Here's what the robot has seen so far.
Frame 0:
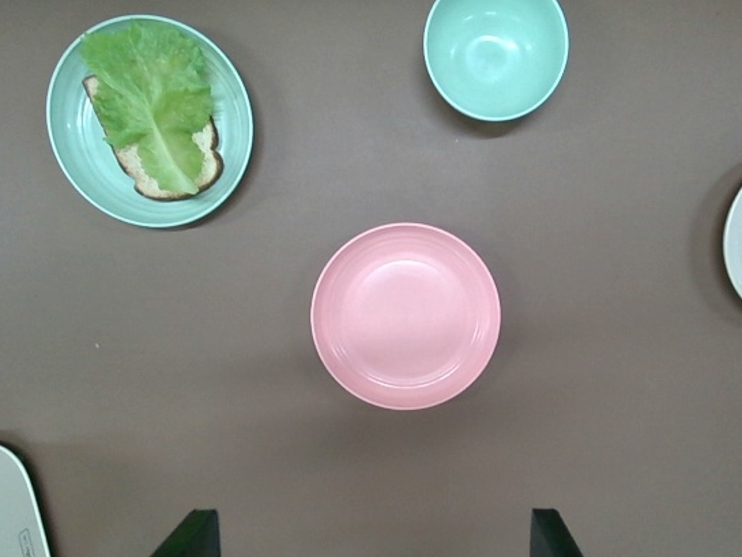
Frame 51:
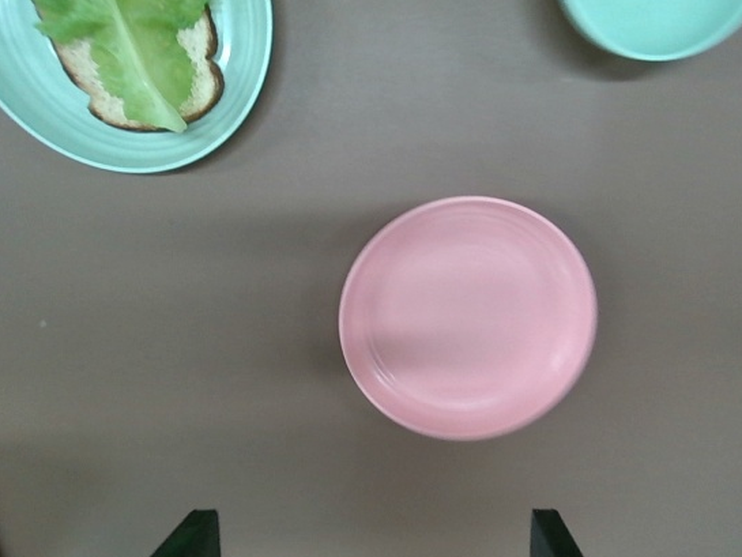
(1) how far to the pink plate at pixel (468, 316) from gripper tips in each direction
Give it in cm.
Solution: right 5.8, up 4.3, forward 26.8
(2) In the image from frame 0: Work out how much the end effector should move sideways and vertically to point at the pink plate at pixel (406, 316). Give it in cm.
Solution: right 0.6, up 3.2
